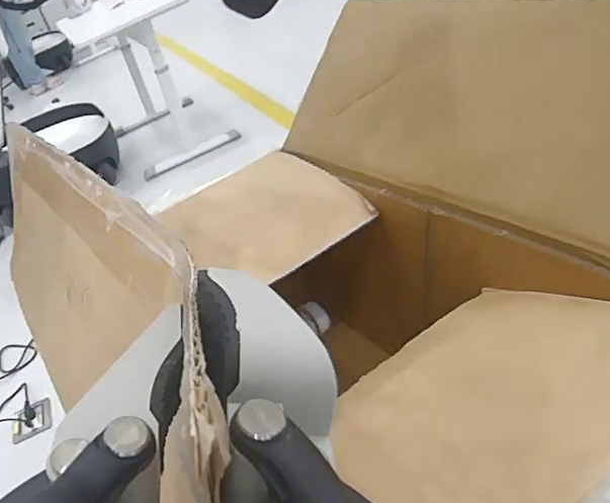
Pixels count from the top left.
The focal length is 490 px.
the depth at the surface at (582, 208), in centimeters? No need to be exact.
25 cm.

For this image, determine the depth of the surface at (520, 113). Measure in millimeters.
280 mm.

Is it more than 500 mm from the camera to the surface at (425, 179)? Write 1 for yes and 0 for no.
0

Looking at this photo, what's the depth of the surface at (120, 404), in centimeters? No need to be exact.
9 cm.

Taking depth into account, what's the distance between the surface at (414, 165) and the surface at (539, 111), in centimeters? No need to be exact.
7 cm.

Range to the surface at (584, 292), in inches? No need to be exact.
9 in.

